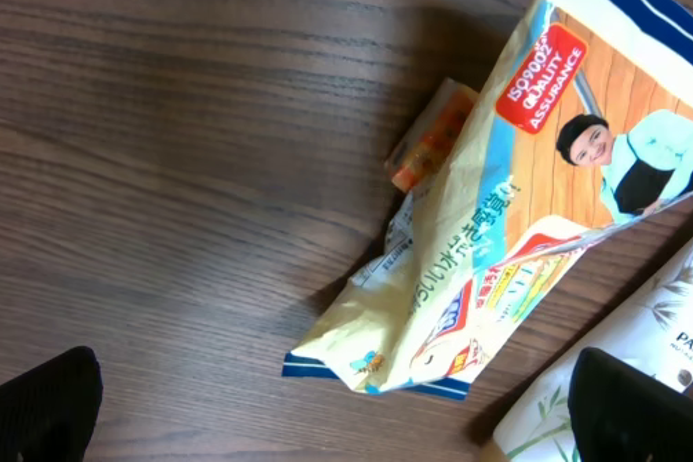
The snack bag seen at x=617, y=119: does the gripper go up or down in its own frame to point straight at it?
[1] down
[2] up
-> [2] up
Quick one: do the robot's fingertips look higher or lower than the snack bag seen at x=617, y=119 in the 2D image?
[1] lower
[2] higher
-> [1] lower
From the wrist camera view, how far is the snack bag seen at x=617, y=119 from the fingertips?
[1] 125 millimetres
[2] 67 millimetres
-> [1] 125 millimetres
